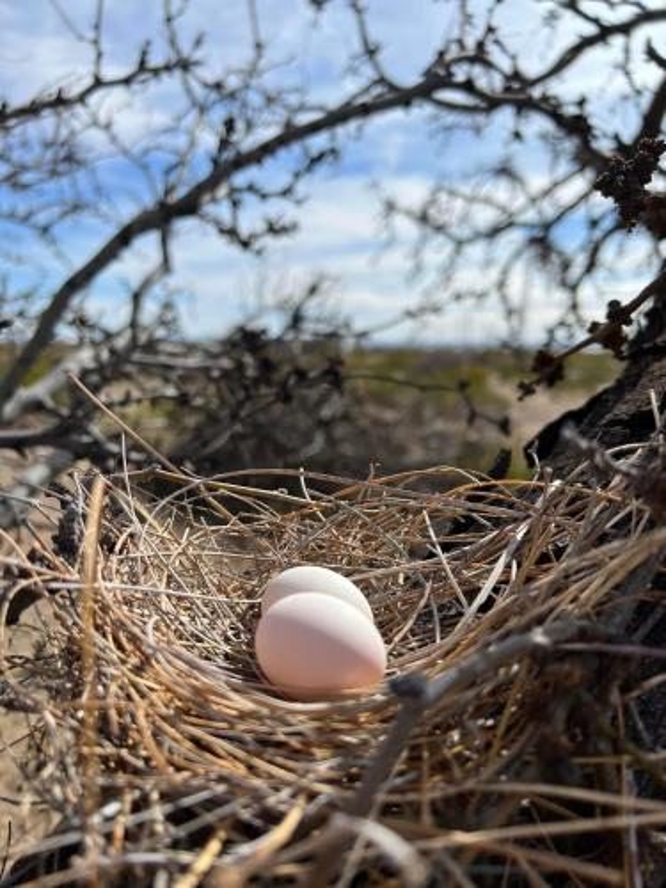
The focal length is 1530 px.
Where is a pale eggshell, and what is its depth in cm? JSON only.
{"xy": [318, 647], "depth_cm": 32.7}
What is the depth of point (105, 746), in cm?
28.3
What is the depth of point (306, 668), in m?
0.326
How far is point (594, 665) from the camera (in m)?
0.267
